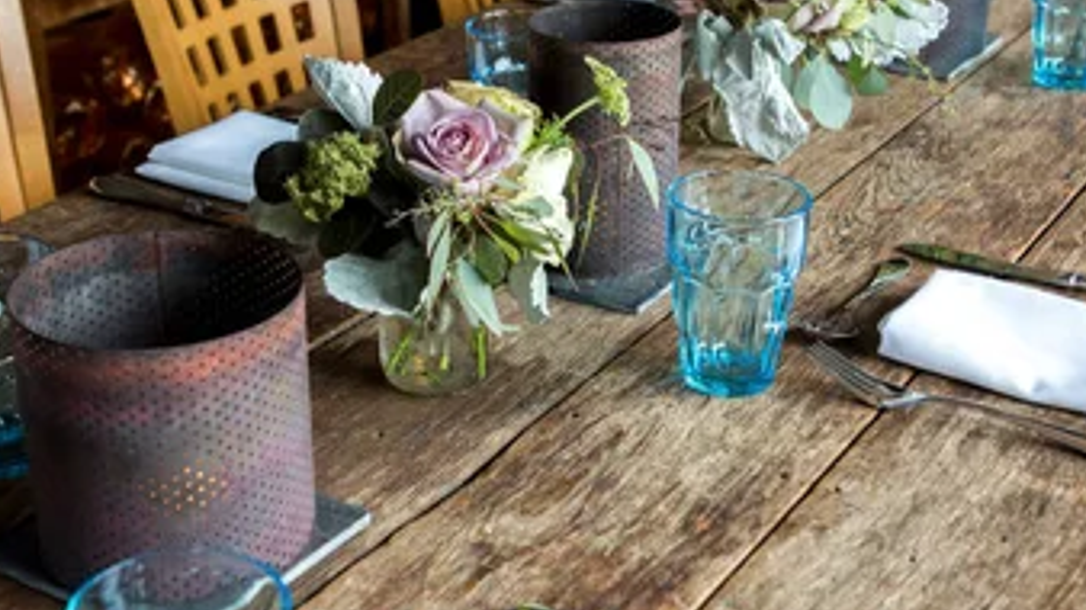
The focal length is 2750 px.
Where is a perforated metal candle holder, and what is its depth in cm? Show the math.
Location: (165, 396)
Endpoints: (159, 232), (171, 540)
Size in the image = sqrt((171 - 159)**2 + (540 - 232)**2) = 308 px
True size ~ 13.8 cm
Distance from the camera = focal length * true size / size in the image = 2750 * 13.8 / 308 = 123.2 cm
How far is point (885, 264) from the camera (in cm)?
160.2
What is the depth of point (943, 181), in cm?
175.2
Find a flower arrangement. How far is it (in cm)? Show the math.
Location: (432, 200)
Endpoints: (255, 184), (653, 191)
Size in the image = sqrt((653 - 255)**2 + (191 - 184)**2) = 398 px
True size ~ 19.6 cm
Distance from the camera = focal length * true size / size in the image = 2750 * 19.6 / 398 = 135.4 cm
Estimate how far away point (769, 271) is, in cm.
142.7
